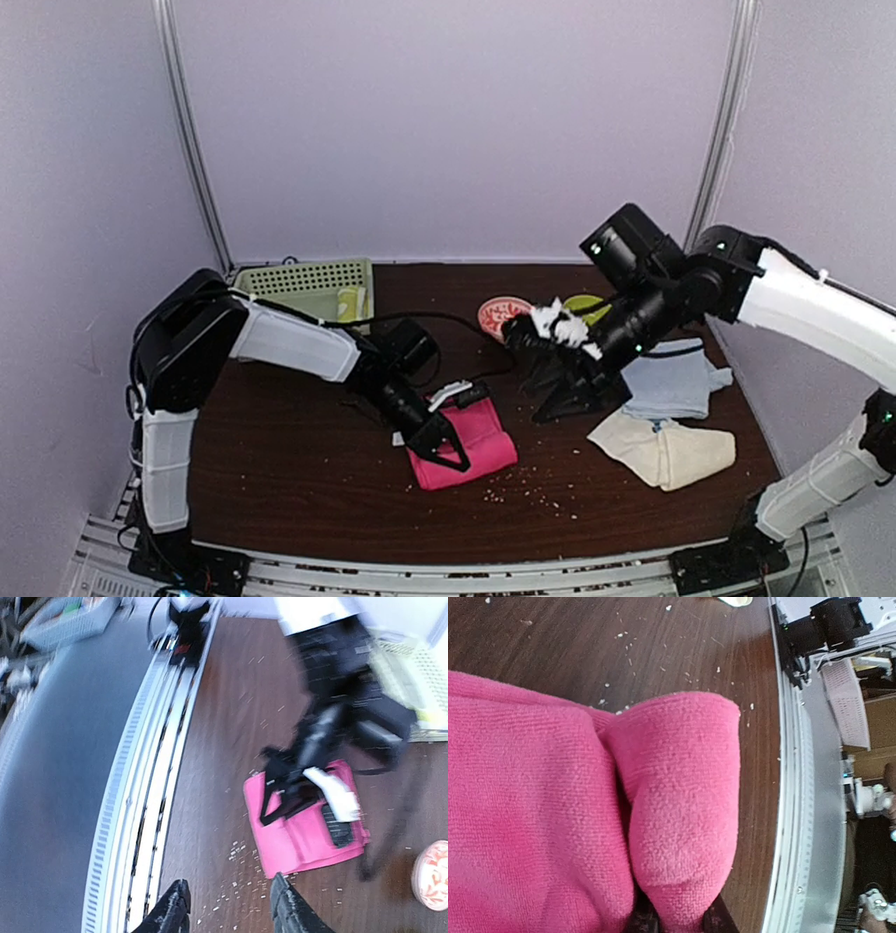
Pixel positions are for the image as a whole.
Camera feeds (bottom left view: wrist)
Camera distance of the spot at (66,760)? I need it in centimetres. The depth of the spot at (66,760) is 41.2 cm.
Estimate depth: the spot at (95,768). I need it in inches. The camera is separated from the spot at (95,768) by 15.9 in.
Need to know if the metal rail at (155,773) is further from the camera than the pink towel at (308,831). Yes
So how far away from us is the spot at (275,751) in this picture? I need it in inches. The spot at (275,751) appears at a camera distance of 11.7 in.
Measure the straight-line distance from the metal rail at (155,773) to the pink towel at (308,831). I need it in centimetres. Taking depth into account, the metal rail at (155,773) and the pink towel at (308,831) are 26.6 cm apart.
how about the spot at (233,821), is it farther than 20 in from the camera No
